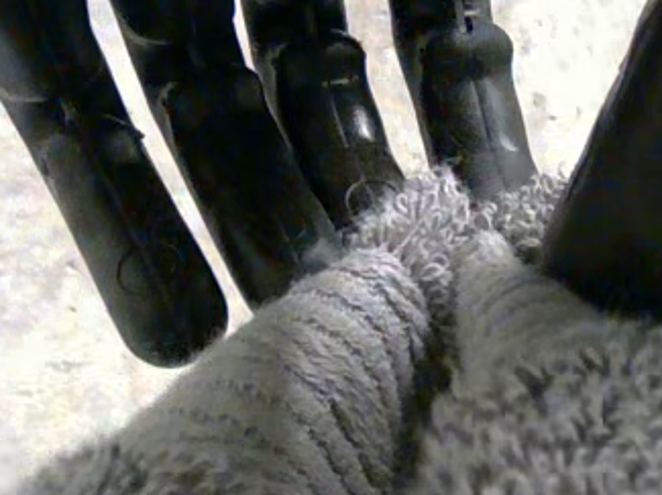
The scene depth at the surface at <29, 255> is 21.0 inches.
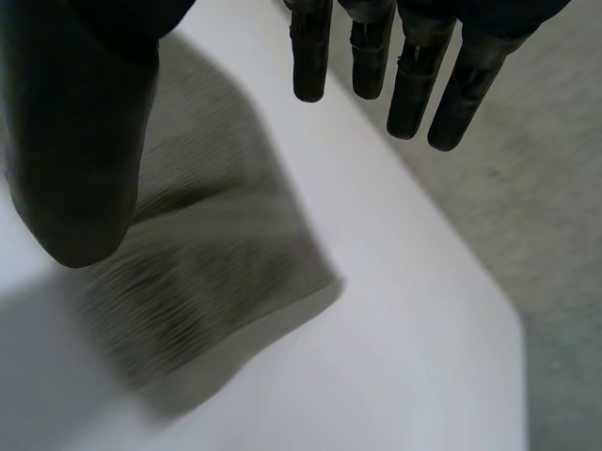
The scene depth at the surface at <186, 358> is 8.4 inches.
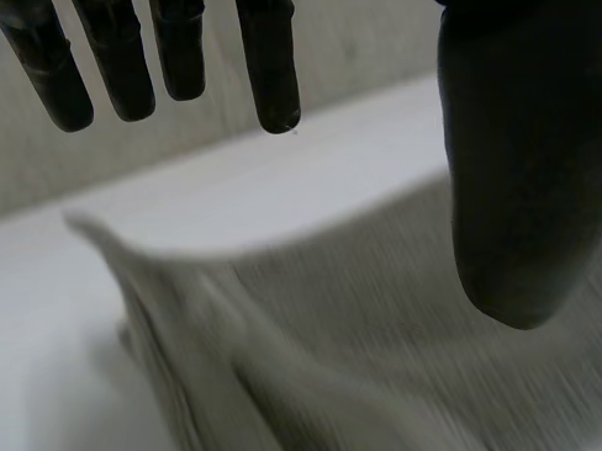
The scene depth at the surface at <313, 31> is 27.2 inches.
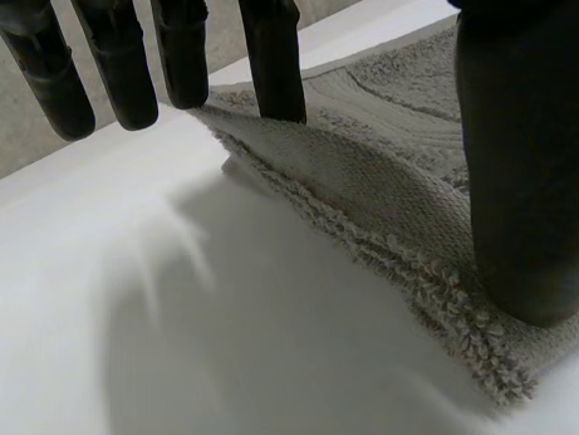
The scene depth at the surface at <240, 49> is 24.2 inches.
